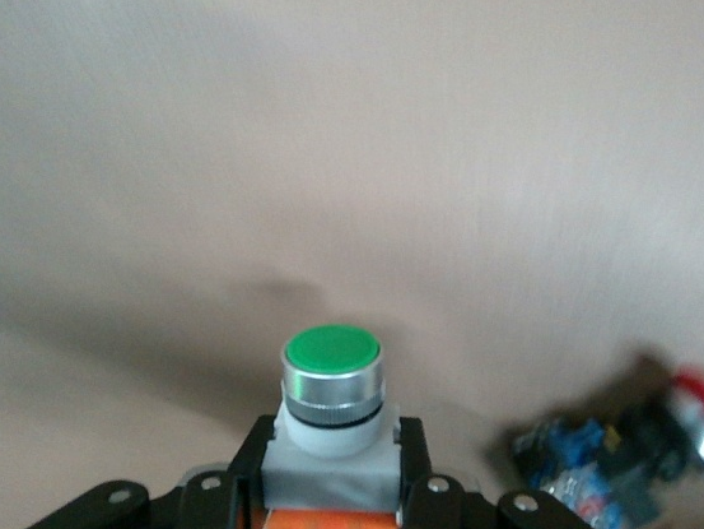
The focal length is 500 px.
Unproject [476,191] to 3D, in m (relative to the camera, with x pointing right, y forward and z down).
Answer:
(0.041, 0.161, -0.024)

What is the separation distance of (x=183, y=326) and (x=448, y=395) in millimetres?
97

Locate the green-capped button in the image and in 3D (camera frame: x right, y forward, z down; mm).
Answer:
[330,367], at (-5, 126, 26)

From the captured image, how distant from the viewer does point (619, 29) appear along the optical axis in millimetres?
150

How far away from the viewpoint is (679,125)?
15.8 centimetres

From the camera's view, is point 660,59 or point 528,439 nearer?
point 660,59

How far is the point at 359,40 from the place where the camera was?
0.15m

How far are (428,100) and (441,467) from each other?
0.13 m

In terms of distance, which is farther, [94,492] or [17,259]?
[17,259]

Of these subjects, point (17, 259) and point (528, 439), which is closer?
point (17, 259)

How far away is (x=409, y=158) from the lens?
0.517 ft

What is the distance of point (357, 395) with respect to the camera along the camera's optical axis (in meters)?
0.13

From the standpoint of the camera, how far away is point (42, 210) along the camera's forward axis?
0.16m

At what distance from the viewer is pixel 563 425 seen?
0.18 meters

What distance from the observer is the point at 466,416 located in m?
0.18

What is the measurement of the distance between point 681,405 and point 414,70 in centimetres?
14.4

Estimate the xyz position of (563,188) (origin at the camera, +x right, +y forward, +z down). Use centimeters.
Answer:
(7.0, 16.2, -2.5)

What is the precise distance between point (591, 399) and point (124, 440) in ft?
0.57
